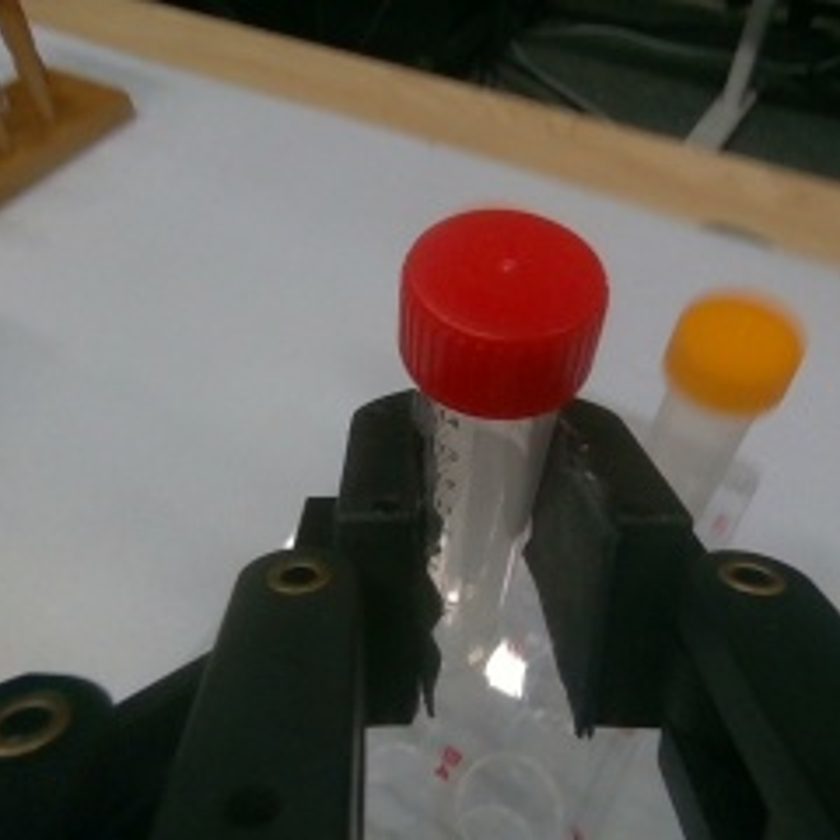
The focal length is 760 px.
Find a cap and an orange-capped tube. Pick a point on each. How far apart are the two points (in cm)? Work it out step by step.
Cap: at (502, 271), depth ≈ 6.2 cm
Orange-capped tube: at (733, 358), depth ≈ 12.4 cm
Gap in the image plane ≈ 4.6 cm
Depth gap = 12.4 − 6.2 = 6.2 cm
Straight-line distance = √(gap in the image plane² + depth gap²) = √(4.6² + 6.2²) = 7.7 cm
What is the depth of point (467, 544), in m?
0.092
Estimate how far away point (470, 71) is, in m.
1.670
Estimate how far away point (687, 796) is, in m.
0.070
